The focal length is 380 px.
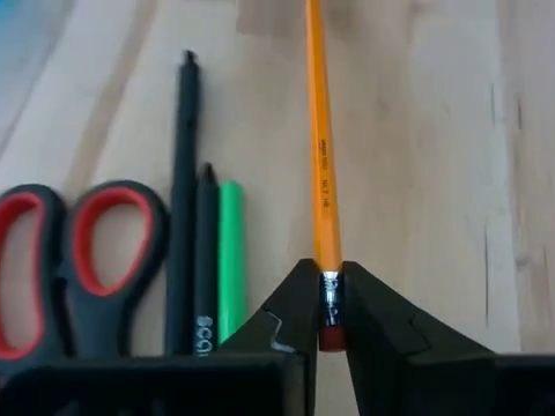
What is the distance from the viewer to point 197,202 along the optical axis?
0.153 metres

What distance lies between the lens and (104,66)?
0.188 m

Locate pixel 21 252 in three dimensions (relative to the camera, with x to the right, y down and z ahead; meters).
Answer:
(-0.102, 0.018, 0.153)

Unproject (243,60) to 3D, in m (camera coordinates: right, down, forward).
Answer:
(-0.017, -0.073, 0.187)

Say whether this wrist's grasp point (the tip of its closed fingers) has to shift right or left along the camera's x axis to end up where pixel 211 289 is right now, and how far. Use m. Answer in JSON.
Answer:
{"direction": "left", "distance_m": 0.039}

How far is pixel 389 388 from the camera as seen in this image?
2.35 inches

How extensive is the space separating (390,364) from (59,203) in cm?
14.6

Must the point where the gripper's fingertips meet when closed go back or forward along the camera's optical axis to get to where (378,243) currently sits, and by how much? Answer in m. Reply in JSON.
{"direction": "forward", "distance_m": 0.041}

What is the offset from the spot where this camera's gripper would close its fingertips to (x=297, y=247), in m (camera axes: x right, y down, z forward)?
(-0.007, -0.004, 0.041)

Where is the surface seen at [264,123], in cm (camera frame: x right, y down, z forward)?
(-0.6, -3.9, 17.2)

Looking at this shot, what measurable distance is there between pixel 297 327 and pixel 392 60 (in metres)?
0.160

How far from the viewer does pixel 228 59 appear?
7.38 inches

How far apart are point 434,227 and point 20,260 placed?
167 mm

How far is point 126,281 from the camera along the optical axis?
0.139 meters

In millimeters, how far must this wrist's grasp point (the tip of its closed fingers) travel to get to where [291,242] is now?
44

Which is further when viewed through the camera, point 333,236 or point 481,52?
point 481,52

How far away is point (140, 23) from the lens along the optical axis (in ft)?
0.650

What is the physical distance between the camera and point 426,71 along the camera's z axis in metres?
0.181

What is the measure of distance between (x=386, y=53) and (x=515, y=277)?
120mm

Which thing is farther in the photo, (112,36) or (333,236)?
(112,36)

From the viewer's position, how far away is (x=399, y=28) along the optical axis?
0.192m

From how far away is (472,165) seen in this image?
16.1cm

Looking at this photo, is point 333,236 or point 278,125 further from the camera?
point 278,125

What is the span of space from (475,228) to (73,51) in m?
0.208

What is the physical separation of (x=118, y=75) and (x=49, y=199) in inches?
2.77
